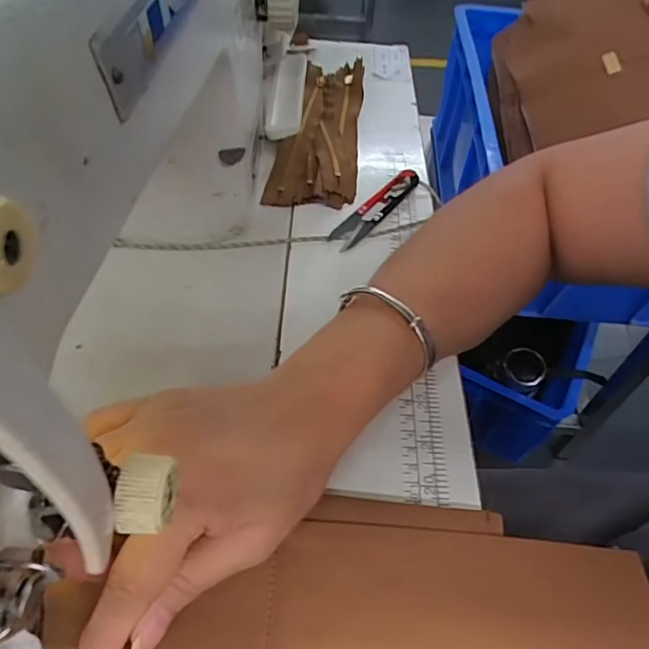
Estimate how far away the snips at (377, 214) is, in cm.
41.6
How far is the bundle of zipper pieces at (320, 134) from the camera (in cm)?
48.5
